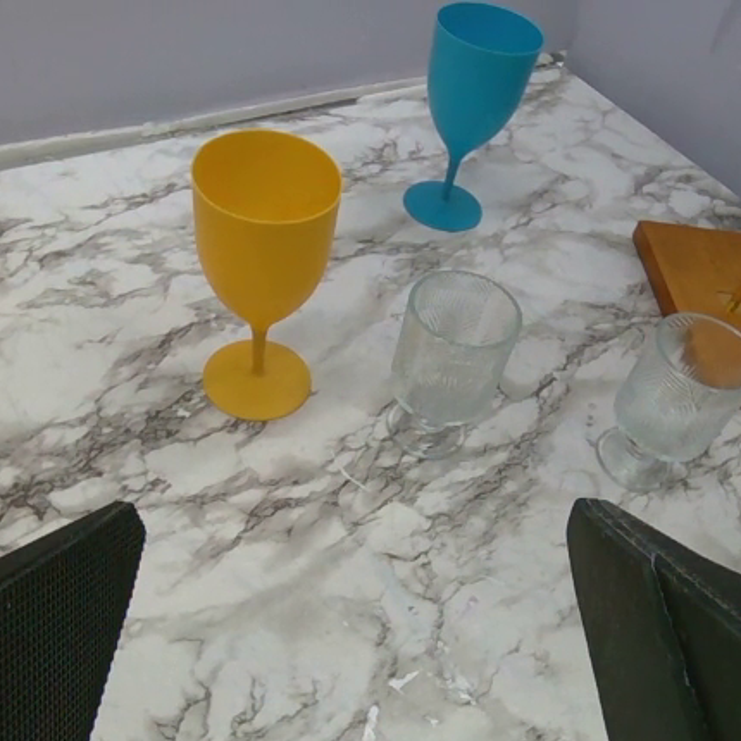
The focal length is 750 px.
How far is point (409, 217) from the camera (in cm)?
67.4
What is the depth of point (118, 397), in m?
0.495
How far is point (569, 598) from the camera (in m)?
0.457
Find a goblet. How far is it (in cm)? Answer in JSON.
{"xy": [262, 173], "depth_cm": 43.2}
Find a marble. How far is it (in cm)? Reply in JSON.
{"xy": [354, 688], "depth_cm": 40.1}
